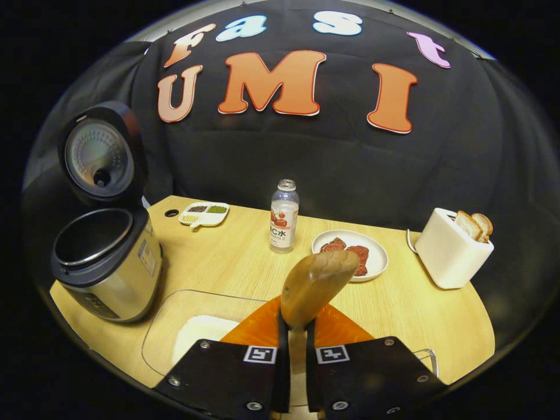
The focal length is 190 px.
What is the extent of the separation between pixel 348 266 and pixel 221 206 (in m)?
0.67

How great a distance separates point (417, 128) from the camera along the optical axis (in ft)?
1.58

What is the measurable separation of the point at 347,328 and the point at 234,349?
0.07 meters

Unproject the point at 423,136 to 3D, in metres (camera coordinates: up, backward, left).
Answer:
(0.316, -0.491, -0.518)

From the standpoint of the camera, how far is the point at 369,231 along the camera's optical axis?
1.961ft

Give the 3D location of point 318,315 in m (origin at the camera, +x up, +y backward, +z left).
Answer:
(-0.078, -0.103, -0.024)

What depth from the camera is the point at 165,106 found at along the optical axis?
664 mm

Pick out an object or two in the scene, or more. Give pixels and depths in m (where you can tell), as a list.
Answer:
- white toaster (453, 248): 0.295 m
- white plate (377, 259): 0.437 m
- clear bottle (284, 216)
- cooker (106, 262)
- wooden spoon (316, 286): 0.077 m
- small divided dish (204, 214): 0.637 m

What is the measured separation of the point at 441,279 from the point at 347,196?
1.551 feet

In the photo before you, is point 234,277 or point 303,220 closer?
point 234,277

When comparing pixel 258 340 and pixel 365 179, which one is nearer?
pixel 258 340

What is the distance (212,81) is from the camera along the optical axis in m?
0.56

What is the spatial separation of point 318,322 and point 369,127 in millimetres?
660

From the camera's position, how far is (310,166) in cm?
65.8

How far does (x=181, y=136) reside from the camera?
722mm

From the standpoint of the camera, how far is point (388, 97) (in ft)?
1.51

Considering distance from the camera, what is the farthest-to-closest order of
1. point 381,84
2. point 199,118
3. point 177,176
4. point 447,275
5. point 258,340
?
1. point 177,176
2. point 199,118
3. point 381,84
4. point 447,275
5. point 258,340

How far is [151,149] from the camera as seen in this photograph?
2.715ft
